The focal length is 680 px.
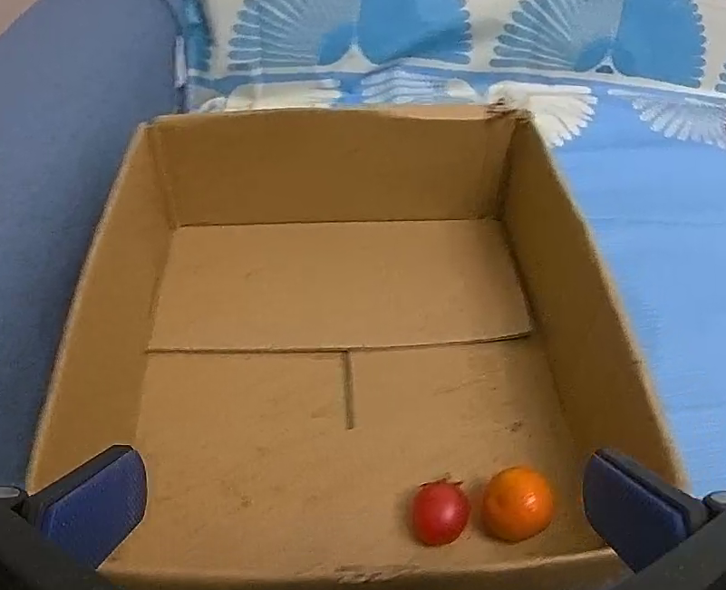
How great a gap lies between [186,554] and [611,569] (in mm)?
221

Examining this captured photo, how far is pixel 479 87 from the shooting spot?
2.396 ft

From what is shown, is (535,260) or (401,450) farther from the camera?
(535,260)

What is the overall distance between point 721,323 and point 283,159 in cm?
37.3

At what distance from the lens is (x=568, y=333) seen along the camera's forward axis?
402 mm

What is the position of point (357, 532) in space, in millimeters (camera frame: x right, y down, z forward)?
(-3, 131, 355)

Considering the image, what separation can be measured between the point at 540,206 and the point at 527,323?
0.081 meters

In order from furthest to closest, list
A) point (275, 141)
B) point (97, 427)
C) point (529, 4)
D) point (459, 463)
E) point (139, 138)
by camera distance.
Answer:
point (529, 4) → point (275, 141) → point (139, 138) → point (459, 463) → point (97, 427)

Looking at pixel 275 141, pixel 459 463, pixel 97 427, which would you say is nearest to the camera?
pixel 97 427

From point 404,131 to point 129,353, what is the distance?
0.251 meters

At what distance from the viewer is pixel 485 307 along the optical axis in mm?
475

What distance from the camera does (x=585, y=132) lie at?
0.679 metres

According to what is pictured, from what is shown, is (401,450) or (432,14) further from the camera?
(432,14)

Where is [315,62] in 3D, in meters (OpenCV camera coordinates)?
(-0.054, -0.264, 0.733)

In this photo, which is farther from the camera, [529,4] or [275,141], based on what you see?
[529,4]

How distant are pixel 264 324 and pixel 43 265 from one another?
6.17 inches

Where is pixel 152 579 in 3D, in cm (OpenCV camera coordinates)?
(-8.1, 10.9, 23.4)

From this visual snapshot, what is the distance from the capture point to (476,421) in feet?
1.340

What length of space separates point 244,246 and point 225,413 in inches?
6.03

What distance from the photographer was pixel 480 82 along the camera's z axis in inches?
29.04

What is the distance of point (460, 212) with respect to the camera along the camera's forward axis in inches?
21.19

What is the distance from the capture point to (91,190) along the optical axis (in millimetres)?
455

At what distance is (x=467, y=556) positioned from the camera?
34.2 cm
